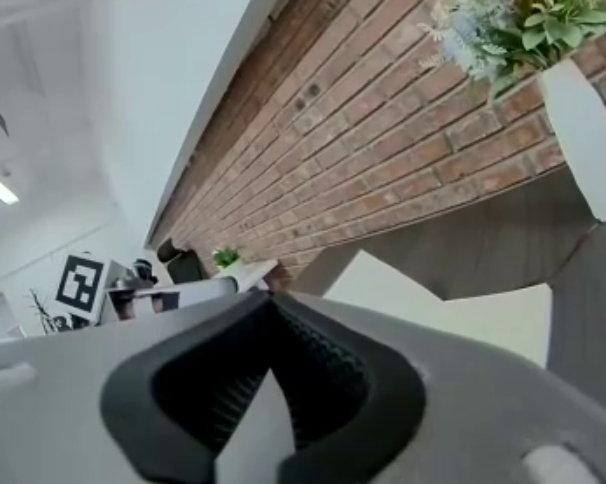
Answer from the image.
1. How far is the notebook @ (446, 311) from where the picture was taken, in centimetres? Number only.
36.0
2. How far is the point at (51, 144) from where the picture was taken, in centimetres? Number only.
233.9
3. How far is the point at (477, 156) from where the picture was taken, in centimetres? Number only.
48.5
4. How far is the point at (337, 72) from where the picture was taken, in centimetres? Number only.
54.9
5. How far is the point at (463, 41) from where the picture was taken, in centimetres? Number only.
22.0
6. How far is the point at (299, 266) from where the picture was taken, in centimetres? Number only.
119.1
